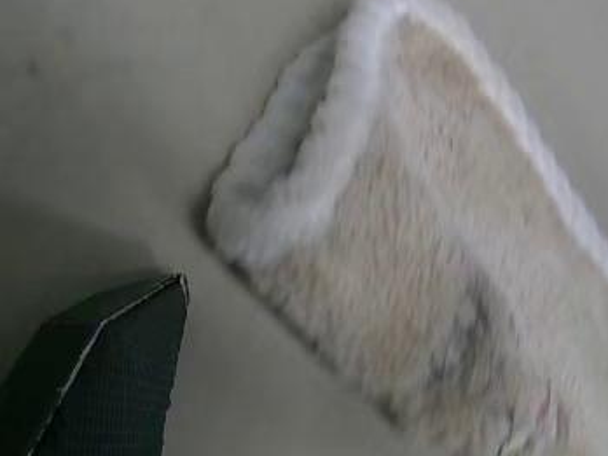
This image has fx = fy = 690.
what depth is the point at (138, 418) at
Use mm.

82

How much distance separates the camera from the point at (364, 278) (mm)?

122

How much depth separates the point at (105, 287) from the point at (287, 144) (mm)?

26

Range to the point at (519, 200) (mm)?

171

Kindly provide the distance between the point at (287, 144) and the point at (138, 418). Use mm.

56

I'd like to know the distance between the point at (105, 287) and the point at (91, 406). Use mm.

27

Which is more close to camera, the point at (187, 130) or the point at (91, 406)?

point at (91, 406)

